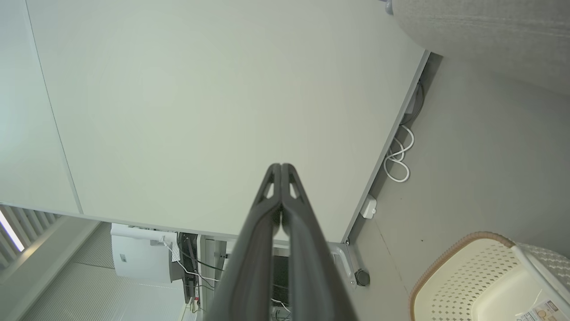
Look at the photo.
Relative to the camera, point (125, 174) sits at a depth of 81.1cm.
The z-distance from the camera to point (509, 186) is 42.6cm.
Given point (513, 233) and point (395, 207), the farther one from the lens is point (395, 207).
